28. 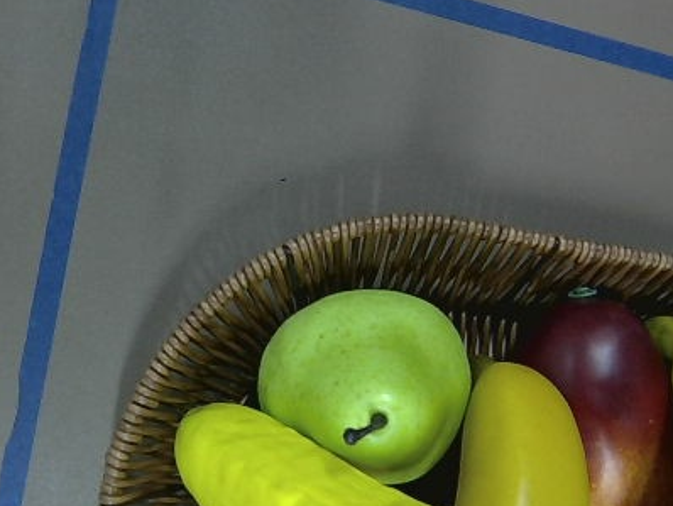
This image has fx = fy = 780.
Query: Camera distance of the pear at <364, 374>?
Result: around 24.7 cm
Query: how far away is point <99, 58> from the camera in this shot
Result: around 29.6 cm
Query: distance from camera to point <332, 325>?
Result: around 25.9 cm
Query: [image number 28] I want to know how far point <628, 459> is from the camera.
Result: around 28.0 cm
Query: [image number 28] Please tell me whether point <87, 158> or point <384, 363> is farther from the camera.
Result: point <87, 158>
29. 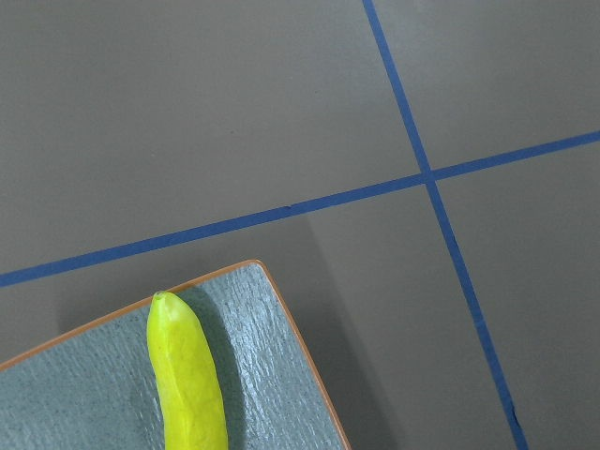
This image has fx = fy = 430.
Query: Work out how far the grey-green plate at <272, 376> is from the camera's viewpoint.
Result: around 30.3 cm
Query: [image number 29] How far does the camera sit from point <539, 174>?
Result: around 42.3 cm
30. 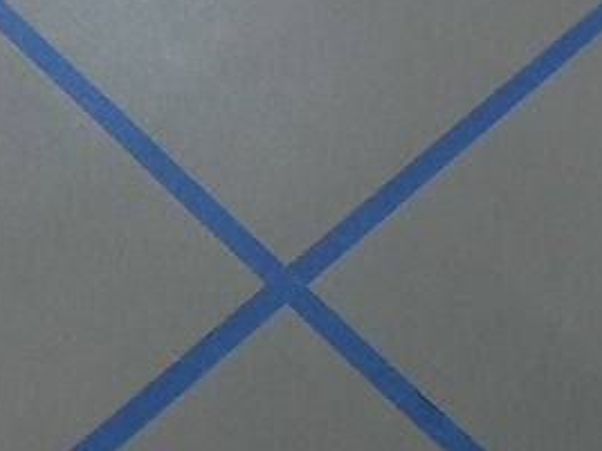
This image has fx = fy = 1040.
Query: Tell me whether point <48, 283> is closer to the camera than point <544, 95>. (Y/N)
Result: Y
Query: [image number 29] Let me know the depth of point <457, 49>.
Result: around 44.1 cm
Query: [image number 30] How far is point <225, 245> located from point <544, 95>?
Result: around 14.7 cm
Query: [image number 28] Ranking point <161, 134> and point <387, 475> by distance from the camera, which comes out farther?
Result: point <161, 134>
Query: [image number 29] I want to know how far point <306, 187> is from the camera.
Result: around 39.0 cm
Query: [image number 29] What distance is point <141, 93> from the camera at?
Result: around 38.8 cm
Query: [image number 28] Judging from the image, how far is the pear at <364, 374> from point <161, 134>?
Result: around 12.7 cm
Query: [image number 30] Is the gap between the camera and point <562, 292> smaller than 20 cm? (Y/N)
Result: N
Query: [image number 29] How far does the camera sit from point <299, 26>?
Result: around 42.3 cm
